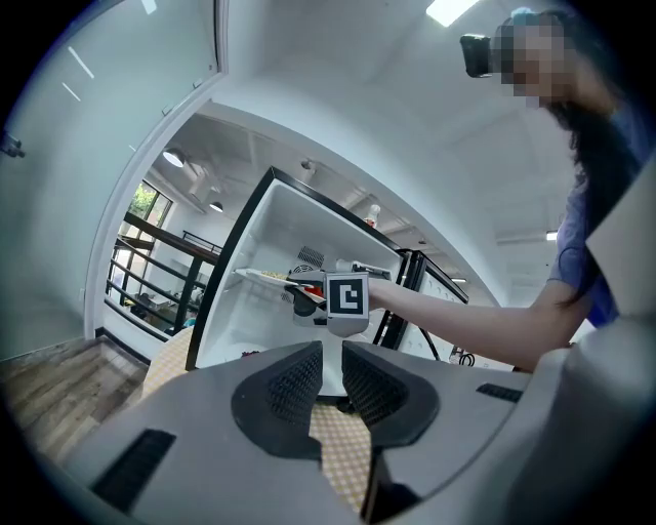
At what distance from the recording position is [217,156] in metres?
2.765

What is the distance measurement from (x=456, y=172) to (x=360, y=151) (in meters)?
1.874

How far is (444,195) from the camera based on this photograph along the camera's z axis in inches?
68.88

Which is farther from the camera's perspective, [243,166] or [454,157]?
[243,166]

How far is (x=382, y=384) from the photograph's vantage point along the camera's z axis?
0.064m

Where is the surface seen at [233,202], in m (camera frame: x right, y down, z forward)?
(-2.696, -1.711, 3.740)

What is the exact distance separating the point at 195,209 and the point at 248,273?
5.166 m

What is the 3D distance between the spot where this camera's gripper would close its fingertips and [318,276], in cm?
18.6

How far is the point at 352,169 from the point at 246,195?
12.078ft

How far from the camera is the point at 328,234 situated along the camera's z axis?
1.419ft

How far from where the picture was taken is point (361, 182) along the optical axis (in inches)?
56.90

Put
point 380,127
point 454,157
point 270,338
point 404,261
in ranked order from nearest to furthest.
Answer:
point 404,261 < point 270,338 < point 380,127 < point 454,157

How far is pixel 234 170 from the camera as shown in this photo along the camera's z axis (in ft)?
10.735

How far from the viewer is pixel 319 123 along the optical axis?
1.160m

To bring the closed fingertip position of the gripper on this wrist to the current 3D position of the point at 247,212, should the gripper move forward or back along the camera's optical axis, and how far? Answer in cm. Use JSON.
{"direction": "forward", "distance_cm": 15.2}

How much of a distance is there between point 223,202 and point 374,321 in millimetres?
4864

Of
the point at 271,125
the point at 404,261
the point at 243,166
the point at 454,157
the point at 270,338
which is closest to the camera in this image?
the point at 404,261

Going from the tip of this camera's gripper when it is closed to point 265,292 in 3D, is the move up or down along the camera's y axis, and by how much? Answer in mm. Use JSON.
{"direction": "down", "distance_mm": 39}

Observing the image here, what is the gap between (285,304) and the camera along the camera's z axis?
492 mm

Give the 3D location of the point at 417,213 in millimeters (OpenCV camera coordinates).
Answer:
(987, -565, 1565)

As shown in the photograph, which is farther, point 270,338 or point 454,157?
point 454,157

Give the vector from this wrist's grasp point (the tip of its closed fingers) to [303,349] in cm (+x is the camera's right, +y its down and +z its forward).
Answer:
(-2.5, 0.1, -1.9)

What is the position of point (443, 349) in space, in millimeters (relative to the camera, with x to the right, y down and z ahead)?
(413, 312, 448)

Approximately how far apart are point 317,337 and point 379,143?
1.899 m

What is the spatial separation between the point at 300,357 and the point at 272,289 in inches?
16.95

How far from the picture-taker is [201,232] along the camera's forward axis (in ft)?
11.942

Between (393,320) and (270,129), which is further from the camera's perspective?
(270,129)
